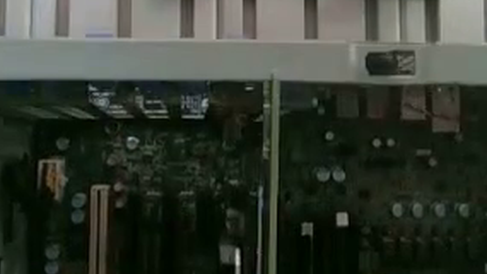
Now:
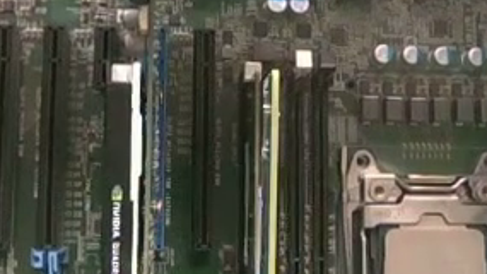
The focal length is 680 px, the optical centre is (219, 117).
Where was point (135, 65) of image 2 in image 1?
[236, 251]
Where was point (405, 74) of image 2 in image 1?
[414, 222]
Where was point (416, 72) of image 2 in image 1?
[421, 221]
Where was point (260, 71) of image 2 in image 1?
[313, 228]
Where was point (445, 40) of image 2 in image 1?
[443, 194]
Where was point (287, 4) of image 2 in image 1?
[331, 175]
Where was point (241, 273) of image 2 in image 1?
out of view
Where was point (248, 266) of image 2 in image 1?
out of view
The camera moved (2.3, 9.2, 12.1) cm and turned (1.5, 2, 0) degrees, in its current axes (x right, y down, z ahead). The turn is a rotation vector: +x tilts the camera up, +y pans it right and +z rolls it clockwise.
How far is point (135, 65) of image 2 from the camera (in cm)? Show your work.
Same point in image 1: (236, 251)
Lens distortion: small
Corrected for the turn = (236, 251) rotated by (-1.5, -2, 0) degrees = (212, 270)
Parallax in y = 270 − 65 = 205 px
Pixels from centre = 270 − 117 = 153 px
Depth = (focal length × move down − pixels from centre × move ahead) ÷ parallax = (680 × 9.2 − 153 × 12.1) ÷ 205 = (6256 − 1851.3) ÷ 205 = 4404.7 ÷ 205 = 21.5 cm
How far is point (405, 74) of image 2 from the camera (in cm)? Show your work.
Same point in image 1: (414, 222)
Lens distortion: small
Corrected for the turn = (414, 222) rotated by (-1.5, -2, 0) degrees = (389, 239)
Parallax in y = 239 − 74 = 165 px
Pixels from centre = 239 − 117 = 122 px
Depth = (focal length × move down − pixels from centre × move ahead) ÷ parallax = (680 × 9.2 − 122 × 12.1) ÷ 165 = (6256 − 1476.2) ÷ 165 = 4779.8 ÷ 165 = 29.0 cm
